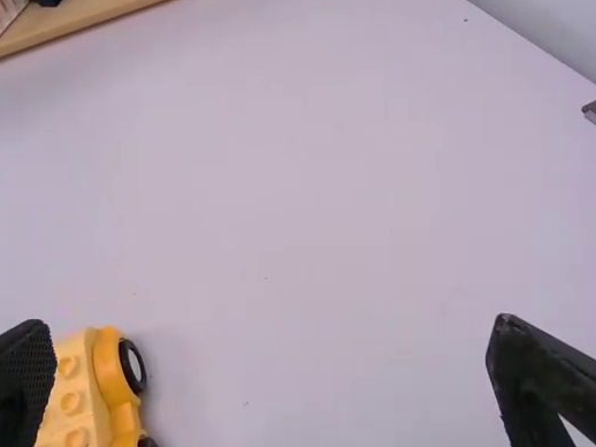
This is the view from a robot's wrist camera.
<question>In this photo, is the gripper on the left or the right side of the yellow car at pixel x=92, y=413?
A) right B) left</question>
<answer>A</answer>
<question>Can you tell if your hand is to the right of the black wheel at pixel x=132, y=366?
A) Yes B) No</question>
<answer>A</answer>
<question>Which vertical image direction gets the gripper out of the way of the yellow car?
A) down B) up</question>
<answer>B</answer>
